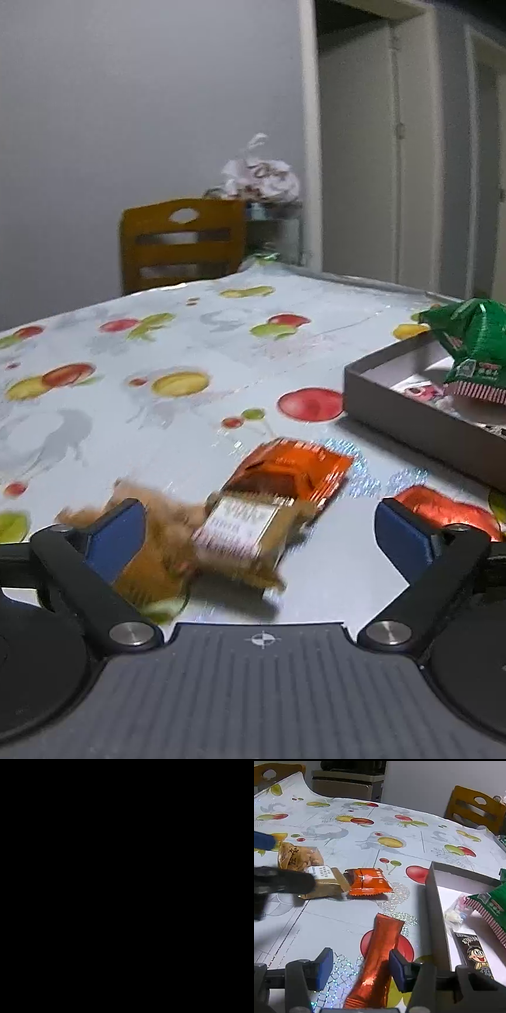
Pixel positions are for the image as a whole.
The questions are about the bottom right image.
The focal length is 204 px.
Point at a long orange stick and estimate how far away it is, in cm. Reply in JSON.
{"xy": [379, 962], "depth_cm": 17.3}
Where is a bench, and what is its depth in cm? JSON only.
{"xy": [344, 845], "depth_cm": 37.5}
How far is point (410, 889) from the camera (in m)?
0.28
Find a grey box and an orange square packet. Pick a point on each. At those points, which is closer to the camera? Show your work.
Grey box: pixel (435, 896), depth ≈ 22.3 cm
Orange square packet: pixel (368, 881), depth ≈ 25.4 cm
Depths: 22.3 < 25.4
Answer: grey box
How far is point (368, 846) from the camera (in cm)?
38.0
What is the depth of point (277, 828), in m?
0.42
